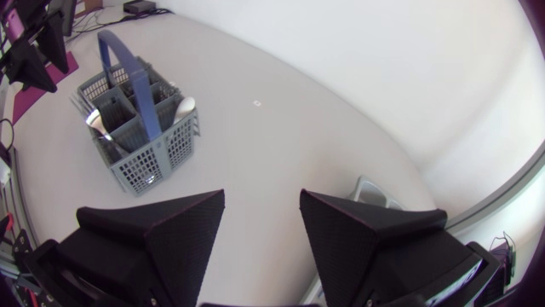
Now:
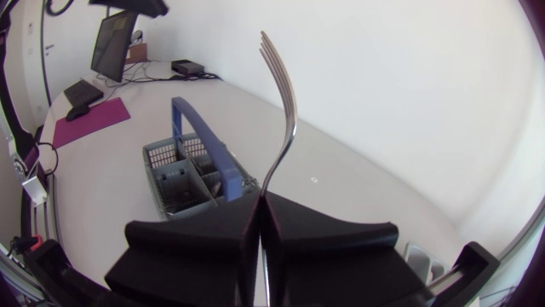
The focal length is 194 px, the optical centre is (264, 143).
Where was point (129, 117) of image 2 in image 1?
[77, 67]
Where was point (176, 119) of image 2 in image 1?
[104, 53]
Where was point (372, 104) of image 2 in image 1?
[327, 29]
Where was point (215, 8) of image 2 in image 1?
out of view
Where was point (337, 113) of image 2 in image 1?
[289, 37]
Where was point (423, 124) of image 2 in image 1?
[384, 55]
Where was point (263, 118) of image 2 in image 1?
[210, 45]
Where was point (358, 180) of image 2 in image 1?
[308, 105]
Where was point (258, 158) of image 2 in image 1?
[198, 83]
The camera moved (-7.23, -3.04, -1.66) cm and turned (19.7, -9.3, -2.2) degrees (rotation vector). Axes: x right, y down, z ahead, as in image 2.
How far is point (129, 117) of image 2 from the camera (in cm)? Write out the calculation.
Match in image 1: (77, 67)
Lens distortion: too large to triangulate
Depth by eye ≈ 57.7 cm
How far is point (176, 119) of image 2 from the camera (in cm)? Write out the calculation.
Match in image 1: (104, 53)
Lens distortion: too large to triangulate
Depth by eye ≈ 32.3 cm
